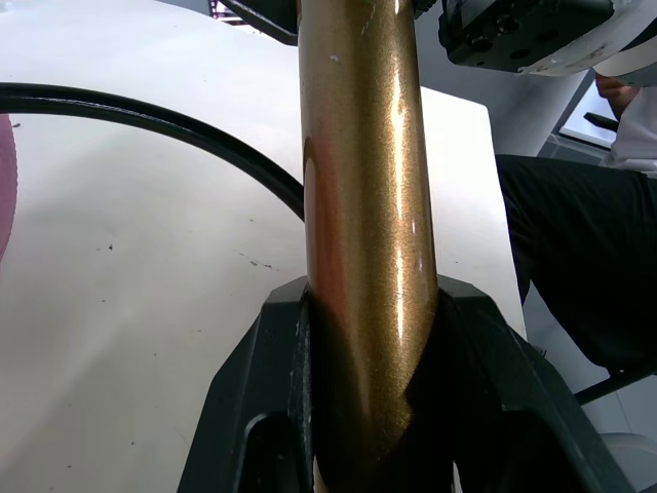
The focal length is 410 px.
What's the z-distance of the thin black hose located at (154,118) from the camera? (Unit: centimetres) 12.8 cm
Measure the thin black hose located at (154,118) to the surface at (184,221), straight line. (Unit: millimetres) 120 mm
